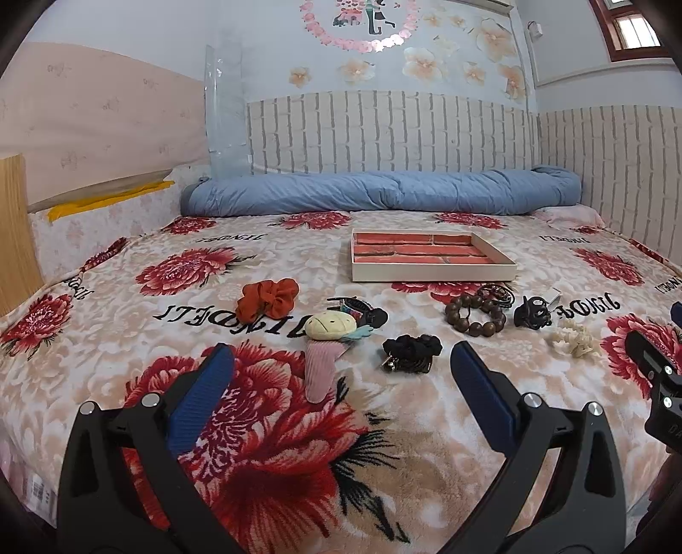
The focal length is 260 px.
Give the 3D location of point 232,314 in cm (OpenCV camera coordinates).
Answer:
(-16.4, 6.4, 37.0)

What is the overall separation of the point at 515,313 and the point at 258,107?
5.141 feet

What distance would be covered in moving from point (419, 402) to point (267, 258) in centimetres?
46.7

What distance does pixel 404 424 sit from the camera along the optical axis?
0.642ft

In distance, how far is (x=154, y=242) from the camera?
78.4 cm

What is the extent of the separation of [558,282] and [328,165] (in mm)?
1276

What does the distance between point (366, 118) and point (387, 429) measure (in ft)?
4.799

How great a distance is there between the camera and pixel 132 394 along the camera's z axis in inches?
7.67

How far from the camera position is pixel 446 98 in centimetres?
118.5

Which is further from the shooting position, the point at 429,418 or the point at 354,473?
the point at 429,418

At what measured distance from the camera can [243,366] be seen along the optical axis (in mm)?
262

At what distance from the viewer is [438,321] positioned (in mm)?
343

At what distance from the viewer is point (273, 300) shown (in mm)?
355

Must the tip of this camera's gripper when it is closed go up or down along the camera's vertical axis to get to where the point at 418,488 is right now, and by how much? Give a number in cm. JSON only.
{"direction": "down", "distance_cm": 11.6}

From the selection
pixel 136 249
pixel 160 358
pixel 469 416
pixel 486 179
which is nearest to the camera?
pixel 469 416

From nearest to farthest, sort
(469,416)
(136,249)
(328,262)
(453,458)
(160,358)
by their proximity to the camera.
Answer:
(453,458)
(469,416)
(160,358)
(328,262)
(136,249)

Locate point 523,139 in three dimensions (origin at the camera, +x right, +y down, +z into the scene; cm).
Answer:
(115.5, -83.7, 121.8)

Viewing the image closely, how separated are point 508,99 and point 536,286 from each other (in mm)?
1458

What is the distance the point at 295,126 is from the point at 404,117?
0.613 m

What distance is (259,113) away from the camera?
127.9 cm

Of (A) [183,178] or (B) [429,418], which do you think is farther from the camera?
(A) [183,178]

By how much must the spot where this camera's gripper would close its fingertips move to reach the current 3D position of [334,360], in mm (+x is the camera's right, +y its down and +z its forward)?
(-6, 56, 128)

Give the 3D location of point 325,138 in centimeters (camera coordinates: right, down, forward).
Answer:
(-8.6, -73.9, 133.5)

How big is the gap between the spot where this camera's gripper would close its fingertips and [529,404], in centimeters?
9.3

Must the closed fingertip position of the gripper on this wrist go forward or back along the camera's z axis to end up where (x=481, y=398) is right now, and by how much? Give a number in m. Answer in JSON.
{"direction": "back", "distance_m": 0.051}

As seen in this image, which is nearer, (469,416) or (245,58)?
(469,416)

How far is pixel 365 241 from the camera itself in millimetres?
660
